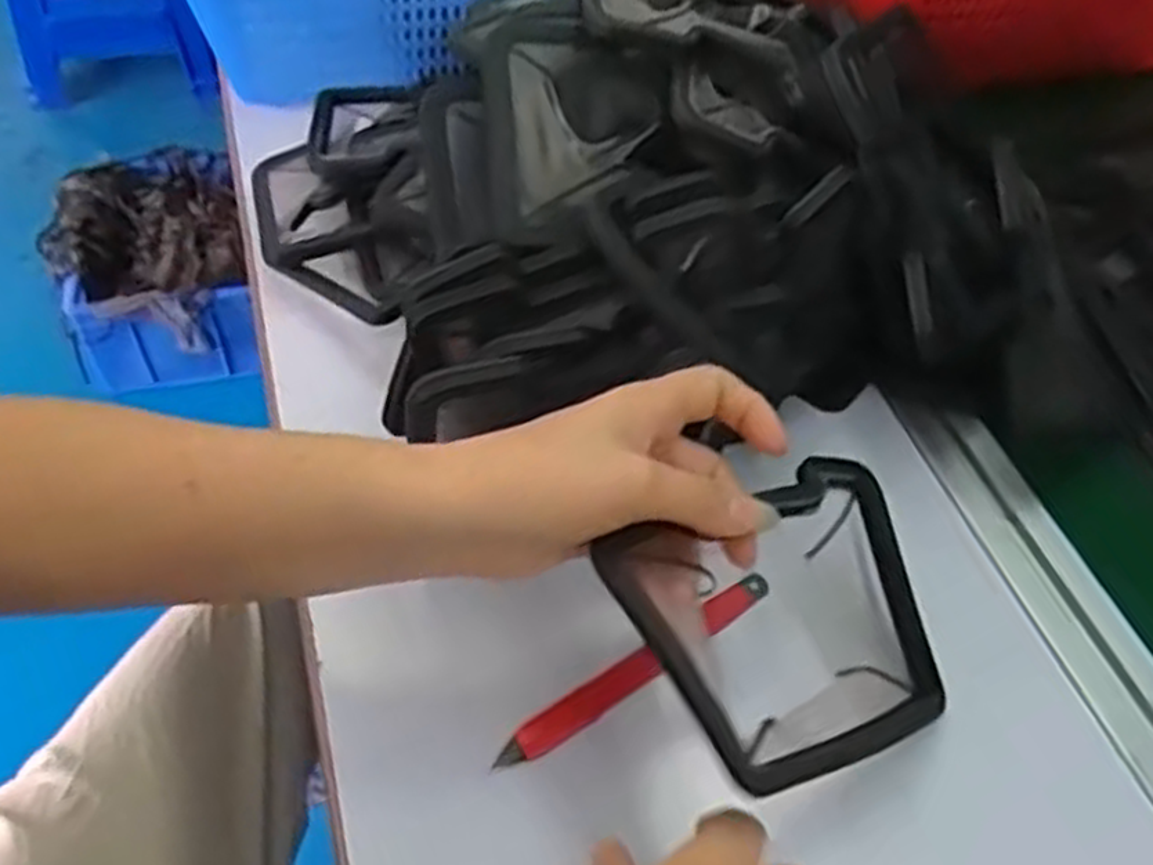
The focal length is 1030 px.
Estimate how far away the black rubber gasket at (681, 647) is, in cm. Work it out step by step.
Edge pixels: (756, 494), (859, 762)
Physical size across the view ≈ 10.5 cm
Size in pixels = √((859 - 756)² + (762 - 494)²) = 287 px
Distance = focal length · physical size / size in pixels = 1030 · 10.5 / 287 = 37.7 cm
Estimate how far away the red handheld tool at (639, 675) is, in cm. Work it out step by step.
Edge pixels: (491, 769), (765, 580)
Physical size across the view ≈ 13.7 cm
Size in pixels = √((765 - 491)² + (769 - 580)²) = 333 px
Distance = focal length · physical size / size in pixels = 1030 · 13.7 / 333 = 42.4 cm
